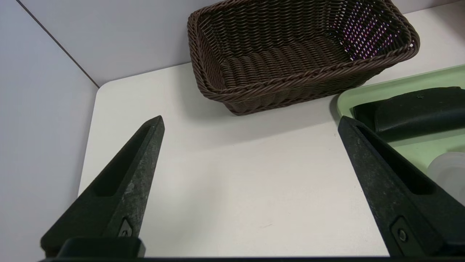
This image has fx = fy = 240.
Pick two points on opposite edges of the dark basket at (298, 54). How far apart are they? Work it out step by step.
Real size ≈ 30.0 cm
Edges: (192, 66), (408, 21)
Size in pixels = √((408 - 192)² + (66 - 21)²) = 221 px
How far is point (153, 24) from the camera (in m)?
0.408
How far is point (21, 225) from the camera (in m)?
0.285
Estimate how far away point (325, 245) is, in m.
0.283
